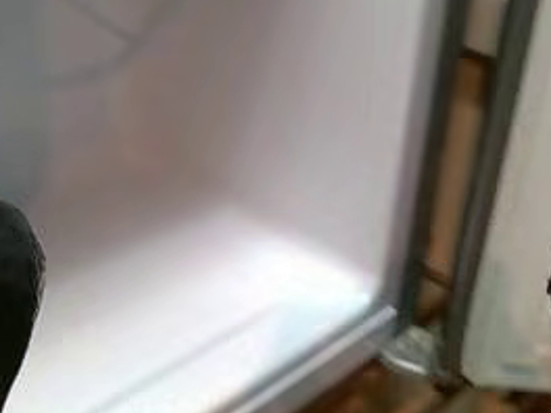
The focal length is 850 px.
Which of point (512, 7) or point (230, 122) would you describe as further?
point (230, 122)

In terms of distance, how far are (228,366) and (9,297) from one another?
0.961 ft

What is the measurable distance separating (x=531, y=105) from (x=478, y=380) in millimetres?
139

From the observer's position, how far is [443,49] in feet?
1.14

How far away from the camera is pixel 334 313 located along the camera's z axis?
1.326 feet

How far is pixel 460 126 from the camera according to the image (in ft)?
1.19

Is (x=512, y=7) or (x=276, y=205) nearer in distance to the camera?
(x=512, y=7)

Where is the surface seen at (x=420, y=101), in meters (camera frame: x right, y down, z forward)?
(0.061, -0.045, 0.361)

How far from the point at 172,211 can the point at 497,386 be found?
18.6cm

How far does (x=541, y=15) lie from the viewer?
311 mm

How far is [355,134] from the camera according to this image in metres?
0.39

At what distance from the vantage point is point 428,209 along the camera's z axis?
0.39m

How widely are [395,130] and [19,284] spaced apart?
297mm

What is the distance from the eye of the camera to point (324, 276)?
0.42 metres

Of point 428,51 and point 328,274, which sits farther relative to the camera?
point 328,274

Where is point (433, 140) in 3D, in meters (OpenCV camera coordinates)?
(0.067, -0.028, 0.369)

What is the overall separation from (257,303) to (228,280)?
0.02m

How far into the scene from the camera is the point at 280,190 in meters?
0.44

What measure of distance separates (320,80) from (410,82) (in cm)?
5.0

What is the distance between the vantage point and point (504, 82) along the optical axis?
0.33 metres

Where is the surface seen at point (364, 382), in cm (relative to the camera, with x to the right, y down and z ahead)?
(4.3, 8.5, 42.2)
